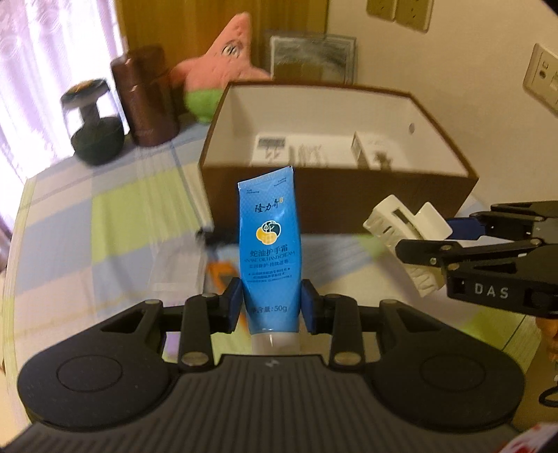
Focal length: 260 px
The depth of the pink star plush at (x=223, y=70) is 16.7 inches.
From where the picture was taken, the brown cylinder at (x=146, y=98) is about 15.7 inches away.
Looking through the camera, the blue hand-cream tube at (x=269, y=251) is about 6.2 inches away.
When the spot at (x=253, y=13) and the open brown box at (x=335, y=199) are compared by camera distance, the farther is the spot at (x=253, y=13).
